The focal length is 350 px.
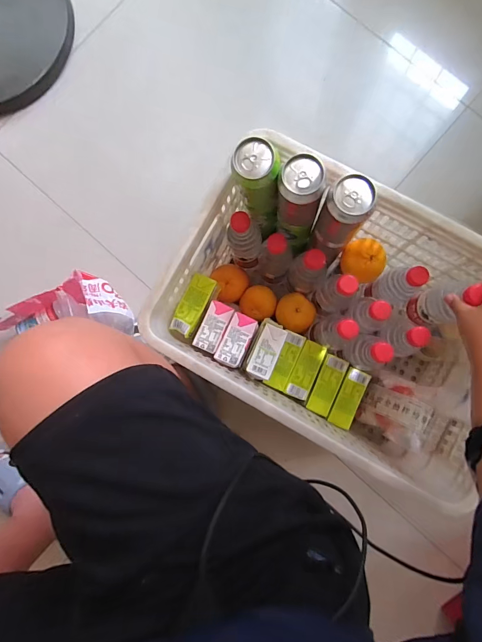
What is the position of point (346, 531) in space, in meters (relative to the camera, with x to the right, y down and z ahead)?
(0.126, 0.251, 0.413)

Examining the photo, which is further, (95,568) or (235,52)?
(235,52)

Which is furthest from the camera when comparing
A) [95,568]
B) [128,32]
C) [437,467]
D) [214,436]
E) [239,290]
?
[128,32]

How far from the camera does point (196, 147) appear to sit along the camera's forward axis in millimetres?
879

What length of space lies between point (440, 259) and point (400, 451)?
361 millimetres

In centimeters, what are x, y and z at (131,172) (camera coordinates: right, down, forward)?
(-26.5, -36.0, 86.9)

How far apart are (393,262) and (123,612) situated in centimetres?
63.0

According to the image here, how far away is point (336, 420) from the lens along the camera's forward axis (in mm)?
617

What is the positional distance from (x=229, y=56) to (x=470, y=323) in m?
0.821

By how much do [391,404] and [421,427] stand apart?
0.202 ft

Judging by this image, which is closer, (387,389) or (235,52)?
(387,389)

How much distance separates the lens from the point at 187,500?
30.6 cm

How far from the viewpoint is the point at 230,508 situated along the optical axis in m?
0.326

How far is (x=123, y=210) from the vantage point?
0.863m

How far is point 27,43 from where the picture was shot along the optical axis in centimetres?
82.7

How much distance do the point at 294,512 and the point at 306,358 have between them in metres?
0.297

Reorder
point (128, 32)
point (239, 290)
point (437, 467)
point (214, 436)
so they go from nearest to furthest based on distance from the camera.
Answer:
1. point (214, 436)
2. point (437, 467)
3. point (239, 290)
4. point (128, 32)

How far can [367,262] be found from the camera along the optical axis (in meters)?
0.591

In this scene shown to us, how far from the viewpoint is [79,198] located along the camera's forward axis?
844 mm

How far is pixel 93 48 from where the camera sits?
32.40 inches

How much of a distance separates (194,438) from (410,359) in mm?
577

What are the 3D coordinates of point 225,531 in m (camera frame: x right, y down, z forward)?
(-0.013, 0.188, 0.313)

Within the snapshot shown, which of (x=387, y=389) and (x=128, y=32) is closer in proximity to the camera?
(x=387, y=389)
